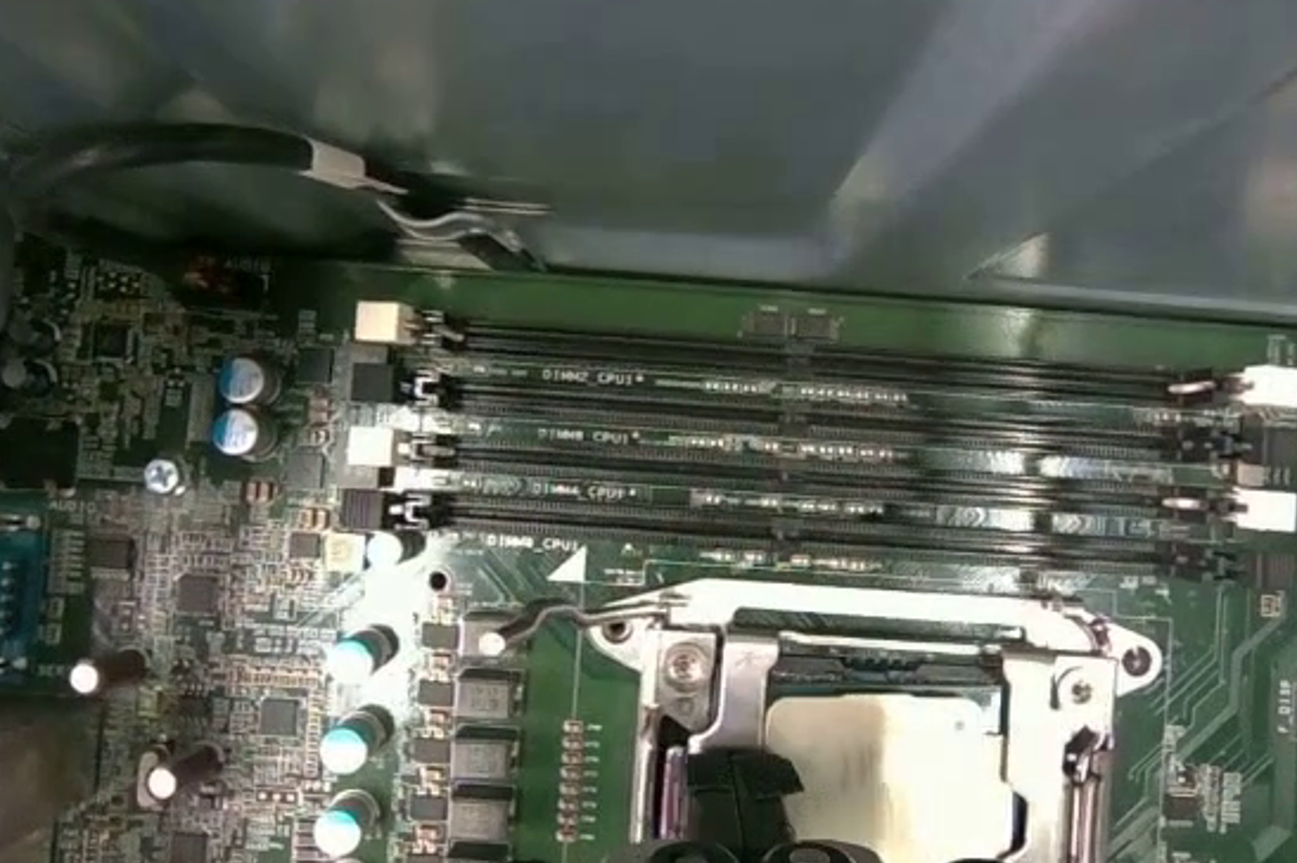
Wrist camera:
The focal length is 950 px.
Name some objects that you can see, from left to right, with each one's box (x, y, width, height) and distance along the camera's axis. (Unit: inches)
cylindrical capacitor: [69, 647, 80, 50], 6.1 in
silver screw: [142, 458, 43, 38], 6.5 in
cylindrical capacitor: [145, 742, 80, 59], 6.4 in
cylindrical capacitor: [211, 408, 66, 52], 6.3 in
cylindrical capacitor: [216, 353, 66, 52], 6.3 in
cylindrical capacitor: [313, 790, 66, 68], 6.2 in
cylindrical capacitor: [320, 707, 74, 68], 6.3 in
cylindrical capacitor: [325, 626, 73, 59], 6.3 in
cylindrical capacitor: [365, 529, 62, 40], 6.3 in
black memory slot: [432, 498, 746, 76], 6.6 in
black memory slot: [448, 446, 771, 73], 6.6 in
black memory slot: [453, 325, 747, 80], 6.6 in
black memory slot: [453, 382, 725, 78], 6.6 in
silver screw: [662, 643, 47, 47], 6.4 in

